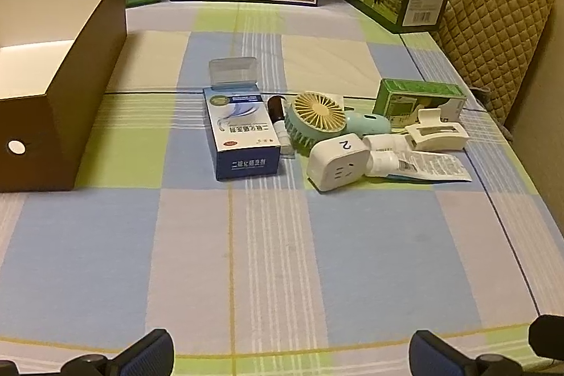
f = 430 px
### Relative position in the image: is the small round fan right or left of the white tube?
left

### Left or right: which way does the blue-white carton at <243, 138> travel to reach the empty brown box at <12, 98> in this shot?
left

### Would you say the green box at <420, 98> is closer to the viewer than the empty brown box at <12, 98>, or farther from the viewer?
farther

